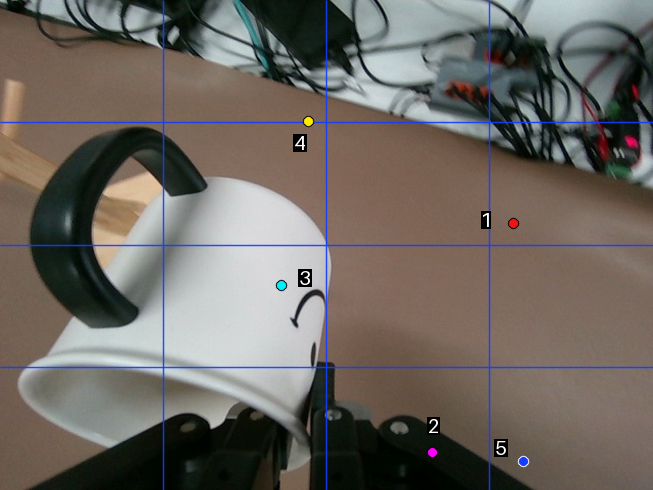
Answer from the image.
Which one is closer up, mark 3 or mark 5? In the comparison between mark 3 and mark 5, the closer to the camera is mark 3.
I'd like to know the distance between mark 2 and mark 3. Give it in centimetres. Mark 3 lies at a distance from mark 2 of about 7 centimeters.
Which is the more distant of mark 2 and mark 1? Ranking mark 2 and mark 1 by depth, the farther comes out as mark 1.
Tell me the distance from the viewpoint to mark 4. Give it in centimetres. The image puts mark 4 at a depth of 53 centimeters.
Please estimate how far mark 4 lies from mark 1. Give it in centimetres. The distance separating mark 4 and mark 1 is roughly 30 centimeters.
